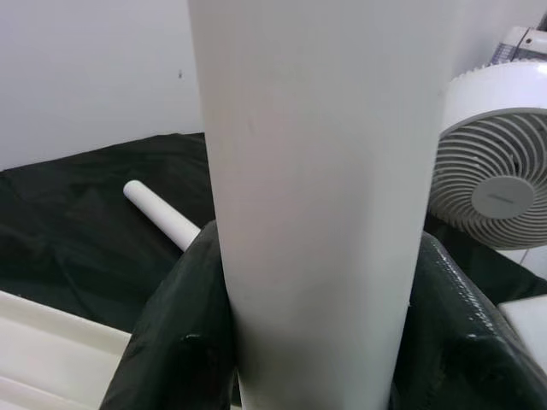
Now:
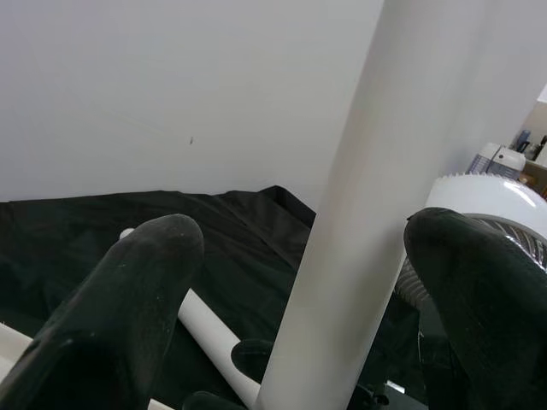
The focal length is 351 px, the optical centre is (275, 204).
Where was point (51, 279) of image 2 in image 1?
[62, 244]
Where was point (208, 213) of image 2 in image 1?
hidden
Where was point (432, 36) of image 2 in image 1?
out of view
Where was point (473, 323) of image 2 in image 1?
on the gripper
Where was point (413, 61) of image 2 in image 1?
out of view
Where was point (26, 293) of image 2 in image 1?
[38, 262]
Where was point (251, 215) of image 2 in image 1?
hidden
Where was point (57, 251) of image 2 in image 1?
[62, 215]
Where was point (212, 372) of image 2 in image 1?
hidden
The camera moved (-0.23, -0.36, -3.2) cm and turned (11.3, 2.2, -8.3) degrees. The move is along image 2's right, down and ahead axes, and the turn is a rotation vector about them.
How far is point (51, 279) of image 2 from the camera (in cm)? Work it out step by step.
Same point in image 1: (62, 244)
Lens distortion: small
Without the rotation = (62, 244) rotated by (-11.3, -2.2, 8.3) degrees = (26, 284)
Parallax in x = 26 - 51 = -25 px
Pixels from centre = 26 - 275 = -249 px
Depth = (focal length · move right - pixels from centre · move ahead) / parallax = (351 · (-0.23) - (-249) · (-3.2)) / (-25) = (-80.73 - 796.8) / (-25) = -877.53 / (-25) = 35.1 cm
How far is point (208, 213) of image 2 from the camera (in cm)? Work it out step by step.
Same point in image 1: hidden, so can't triangulate
Depth by eye ≈ 59.6 cm
